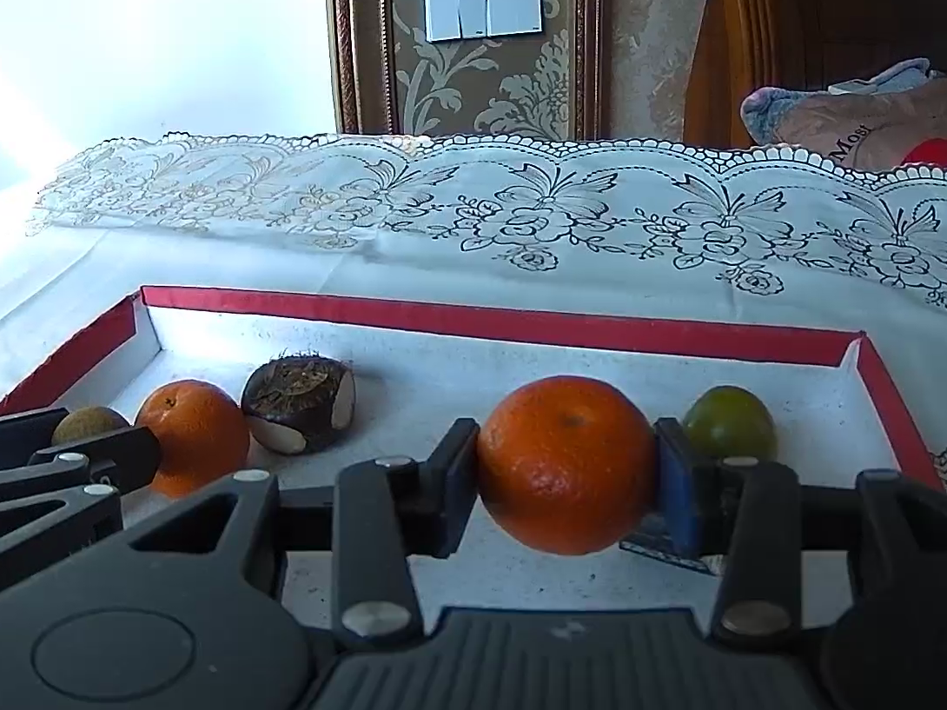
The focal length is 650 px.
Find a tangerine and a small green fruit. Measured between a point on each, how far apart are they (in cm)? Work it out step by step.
Tangerine: pixel (568, 452), depth ≈ 12.1 cm
Small green fruit: pixel (727, 424), depth ≈ 18.9 cm
Gap in the image plane ≈ 5.0 cm
Depth gap = 18.9 - 12.1 = 6.8 cm
Straight-line distance = √(gap in the image plane² + depth gap²) = √(5.0² + 6.8²) = 8.4 cm
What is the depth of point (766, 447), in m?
0.188
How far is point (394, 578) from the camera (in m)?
0.064
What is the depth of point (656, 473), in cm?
12.6
